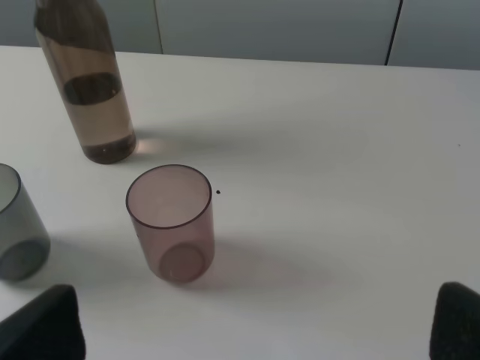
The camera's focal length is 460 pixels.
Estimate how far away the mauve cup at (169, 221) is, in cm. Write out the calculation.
Real span ≈ 10.4 cm
Edge pixels: (167, 165), (173, 281)
Span in the image = √((173 - 167)² + (281 - 165)²) = 116 px
Depth = focal length × real span / span in the image = 460 × 10.4 / 116 = 41.2 cm
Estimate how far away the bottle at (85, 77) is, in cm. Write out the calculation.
Real span ≈ 6.1 cm
Edge pixels: (57, 85), (118, 70)
Span in the image = √((118 - 57)² + (85 - 70)²) = 63 px
Depth = focal length × real span / span in the image = 460 × 6.1 / 63 = 44.5 cm
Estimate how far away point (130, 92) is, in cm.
64.4
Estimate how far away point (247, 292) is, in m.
0.404
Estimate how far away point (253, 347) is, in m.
0.370
